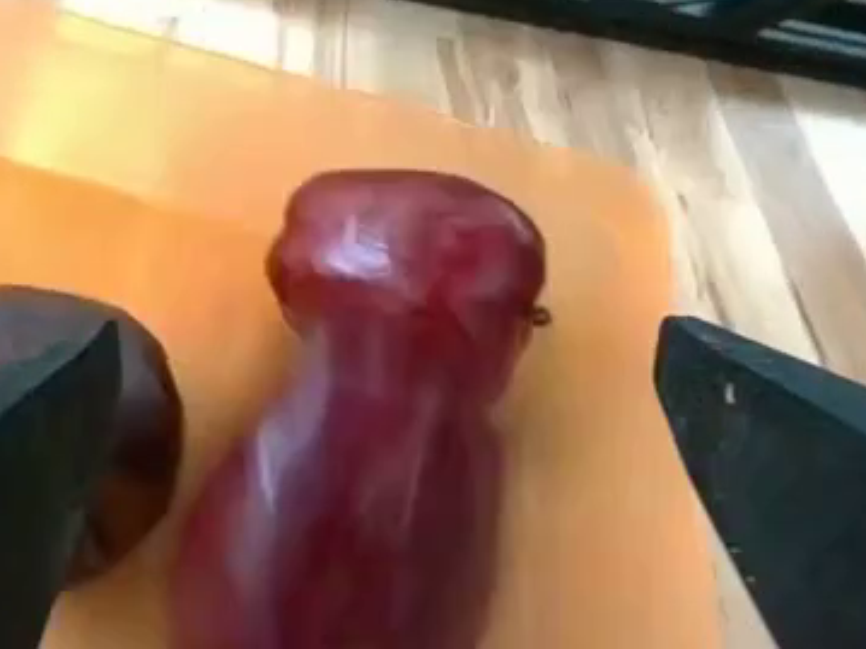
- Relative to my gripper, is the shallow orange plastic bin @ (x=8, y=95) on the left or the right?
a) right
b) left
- b) left
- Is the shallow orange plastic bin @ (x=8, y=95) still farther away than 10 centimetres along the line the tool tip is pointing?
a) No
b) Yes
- b) Yes
